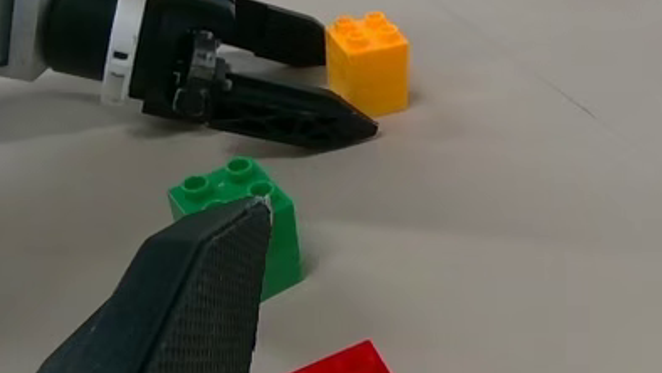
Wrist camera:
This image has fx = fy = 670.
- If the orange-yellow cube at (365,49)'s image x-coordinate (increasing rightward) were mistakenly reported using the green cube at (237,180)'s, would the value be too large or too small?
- Too small
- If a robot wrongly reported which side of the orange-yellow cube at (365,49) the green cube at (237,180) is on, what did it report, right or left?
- Right
